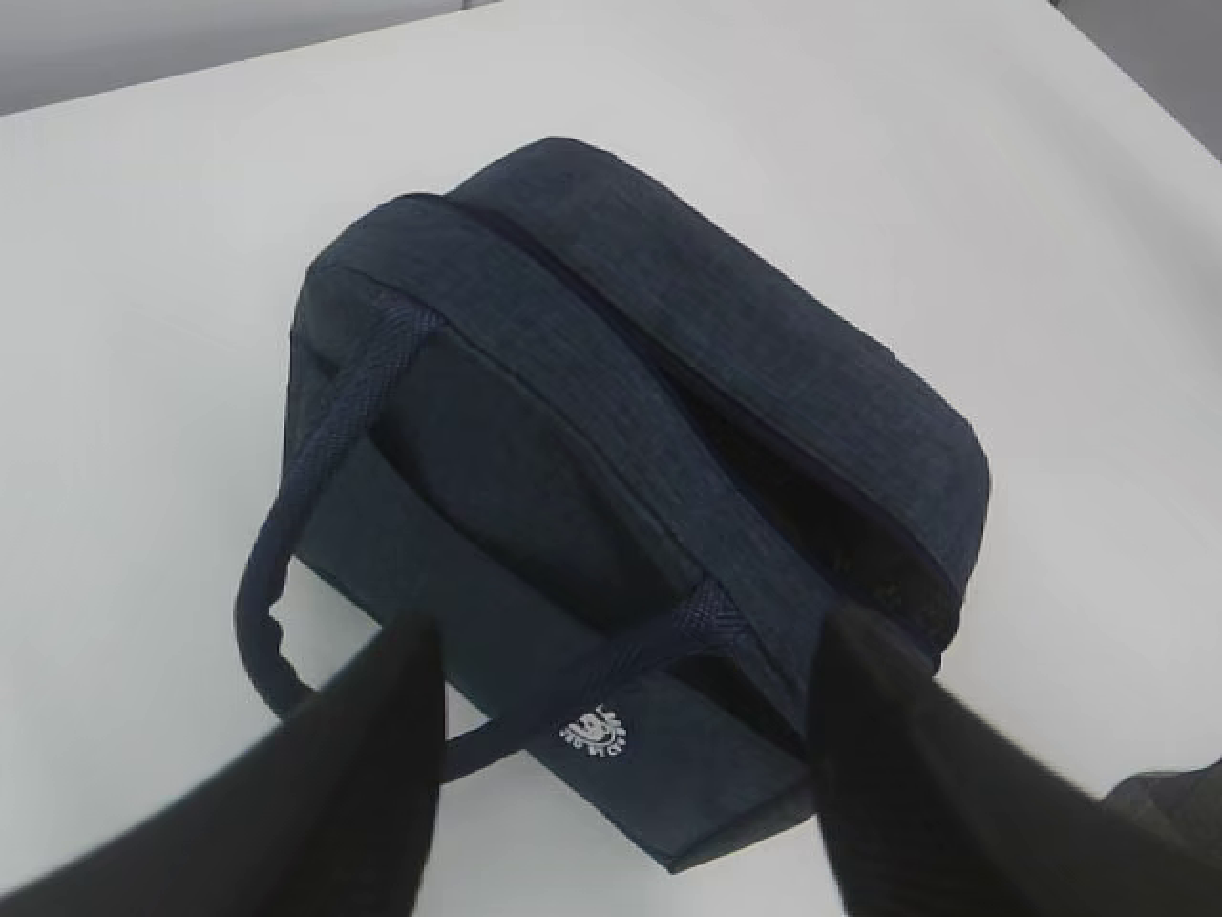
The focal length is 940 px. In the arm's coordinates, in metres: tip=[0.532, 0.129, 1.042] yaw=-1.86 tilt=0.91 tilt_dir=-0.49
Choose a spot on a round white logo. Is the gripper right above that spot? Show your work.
Round white logo: pixel (600, 734)
Going straight down, the gripper lands at: (434, 865)
Gap right in the image ≈ 0.047 m
Gap up in the image ≈ 0.038 m
Image right, in the arm's axes = (cos(yaw), sin(yaw)) = (cos(-1.86), sin(-1.86)) = (-0.285, -0.958)
Image up, in the arm's axes = (-sin(yaw), cos(yaw)) = (0.958, -0.285)
Move = gap right × image right + gap up × image up = 0.047 × (-0.285, -0.958) + 0.038 × (0.958, -0.285) = (0.023, -0.056) m
Goal = tip + move = (0.532, 0.129) + (0.023, -0.056) = (0.555, 0.073) m
Distance to move = √(0.023² + (-0.056)²) = 0.061 m
Lined up (within 0.02 m)? 0.061 ≥ 0.02, so no
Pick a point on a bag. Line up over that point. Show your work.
Bag: pixel (583, 440)
Going straight down, the gripper lands at: (434, 865)
Gap right in the image ≈ 0.012 m
Gap up in the image ≈ 0.084 m
Image right, in the arm's axes = (cos(yaw), sin(yaw)) = (cos(-1.86), sin(-1.86)) = (-0.285, -0.958)
Image up, in the arm's axes = (-sin(yaw), cos(yaw)) = (0.958, -0.285)
Move = gap right × image right + gap up × image up = 0.012 × (-0.285, -0.958) + 0.084 × (0.958, -0.285) = (0.077, -0.035) m
Goal = tip + move = (0.532, 0.129) + (0.077, -0.035) = (0.609, 0.094) m
Distance to move = √(0.077² + (-0.035)²) = 0.085 m
Lined up before the move (within 0.02 m)? 0.085 ≥ 0.02, so no
